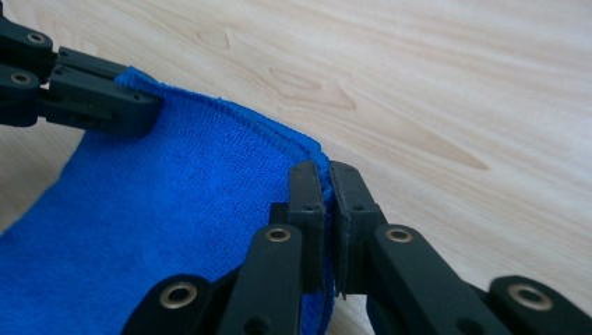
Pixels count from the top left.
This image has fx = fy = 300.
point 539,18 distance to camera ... 19.2 centimeters
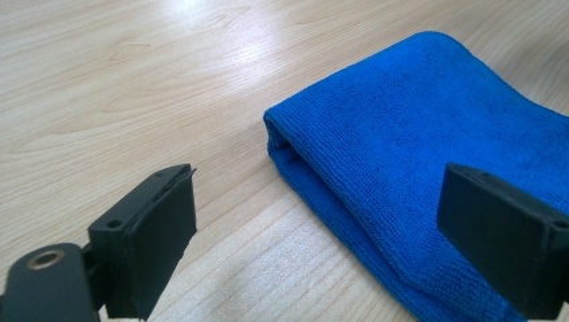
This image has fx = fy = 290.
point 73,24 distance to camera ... 24.7 centimeters
